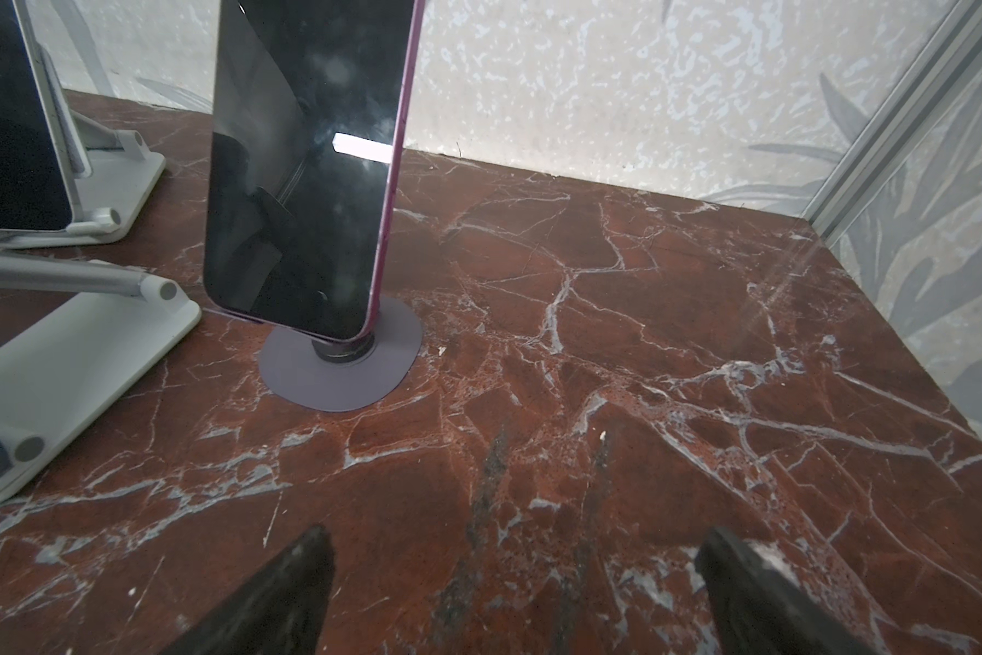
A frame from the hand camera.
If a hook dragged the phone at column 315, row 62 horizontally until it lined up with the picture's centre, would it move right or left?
right
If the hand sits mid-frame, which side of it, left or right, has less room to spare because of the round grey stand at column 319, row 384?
left
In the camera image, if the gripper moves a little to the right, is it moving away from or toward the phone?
away from
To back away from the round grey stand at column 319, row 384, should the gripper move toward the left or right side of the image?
right
